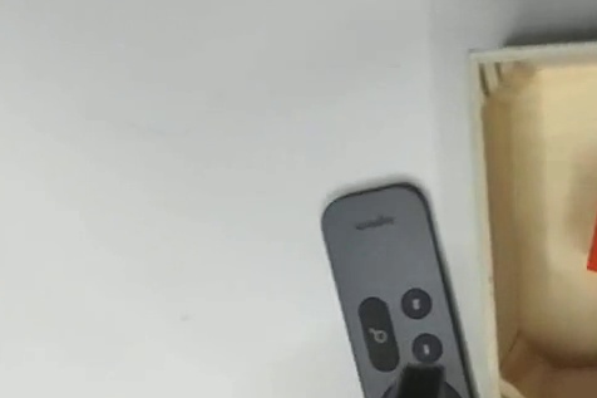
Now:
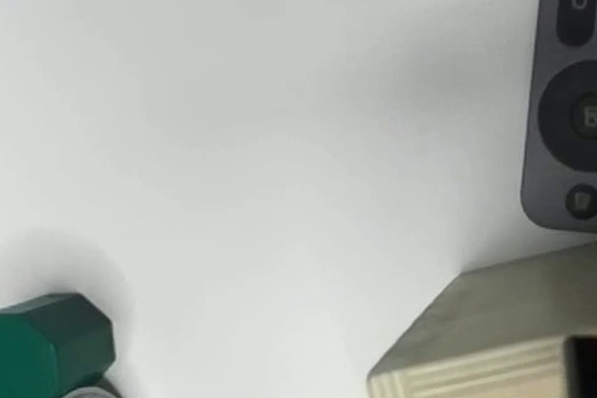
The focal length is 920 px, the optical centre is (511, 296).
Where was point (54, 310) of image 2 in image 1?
out of view
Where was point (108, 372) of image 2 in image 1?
out of view
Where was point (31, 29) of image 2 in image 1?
out of view
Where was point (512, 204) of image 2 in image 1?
out of view
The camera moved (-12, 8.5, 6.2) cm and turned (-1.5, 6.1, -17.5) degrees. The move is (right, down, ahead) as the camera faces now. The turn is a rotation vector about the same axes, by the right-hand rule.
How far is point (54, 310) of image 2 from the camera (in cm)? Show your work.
Match in image 1: out of view, so can't triangulate
Depth ≈ 33.7 cm
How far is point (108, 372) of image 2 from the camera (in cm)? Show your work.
Match in image 1: out of view, so can't triangulate
Depth ≈ 36.5 cm
